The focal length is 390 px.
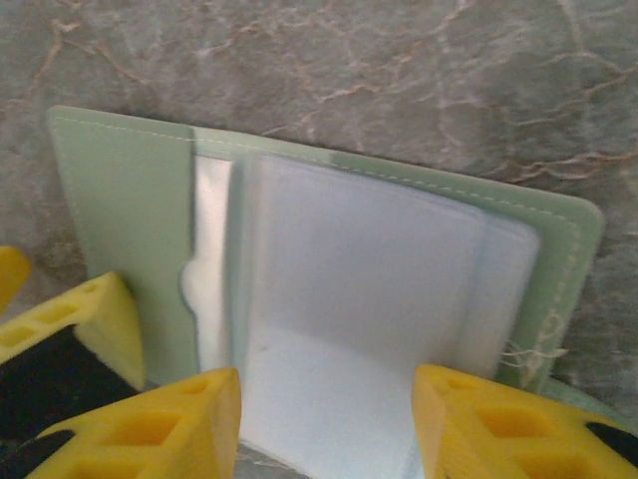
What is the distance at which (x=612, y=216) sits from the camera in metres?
0.08

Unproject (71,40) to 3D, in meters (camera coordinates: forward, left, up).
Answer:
(0.133, 0.087, 0.067)

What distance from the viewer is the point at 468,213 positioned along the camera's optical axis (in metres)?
0.09

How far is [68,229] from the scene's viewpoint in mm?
164

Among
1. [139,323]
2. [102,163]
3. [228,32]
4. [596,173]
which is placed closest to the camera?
[596,173]

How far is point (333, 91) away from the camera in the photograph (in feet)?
0.31

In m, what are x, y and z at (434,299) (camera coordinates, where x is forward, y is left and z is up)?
(0.095, -0.027, -0.016)

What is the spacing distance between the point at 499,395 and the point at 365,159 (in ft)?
0.19

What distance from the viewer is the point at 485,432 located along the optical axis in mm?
62

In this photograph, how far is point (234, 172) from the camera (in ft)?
0.37

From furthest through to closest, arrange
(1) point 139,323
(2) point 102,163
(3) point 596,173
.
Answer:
(1) point 139,323, (2) point 102,163, (3) point 596,173

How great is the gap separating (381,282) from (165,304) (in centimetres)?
8.7

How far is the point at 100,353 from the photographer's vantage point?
0.12 metres

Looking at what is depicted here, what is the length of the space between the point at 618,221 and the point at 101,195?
153mm

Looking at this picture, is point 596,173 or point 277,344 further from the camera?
point 277,344

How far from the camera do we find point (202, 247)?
0.13 m

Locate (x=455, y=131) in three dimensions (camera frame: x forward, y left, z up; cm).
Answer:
(8.5, -2.9, 2.3)

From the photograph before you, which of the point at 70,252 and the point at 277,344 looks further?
the point at 70,252

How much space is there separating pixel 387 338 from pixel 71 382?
0.09 meters

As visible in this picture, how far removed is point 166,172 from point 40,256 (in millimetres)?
106

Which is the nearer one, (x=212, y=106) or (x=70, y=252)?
(x=212, y=106)

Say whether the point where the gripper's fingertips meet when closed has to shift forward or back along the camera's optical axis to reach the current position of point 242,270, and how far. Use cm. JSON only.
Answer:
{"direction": "forward", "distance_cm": 2.9}

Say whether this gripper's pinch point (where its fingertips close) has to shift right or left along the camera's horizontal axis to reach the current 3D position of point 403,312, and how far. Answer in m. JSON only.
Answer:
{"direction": "right", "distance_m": 0.020}

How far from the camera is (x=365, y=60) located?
9.0cm

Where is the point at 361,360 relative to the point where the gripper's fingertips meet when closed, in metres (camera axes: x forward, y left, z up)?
(0.016, -0.010, 0.000)

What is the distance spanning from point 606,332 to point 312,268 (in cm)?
6.9

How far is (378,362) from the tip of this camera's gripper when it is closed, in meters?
0.02
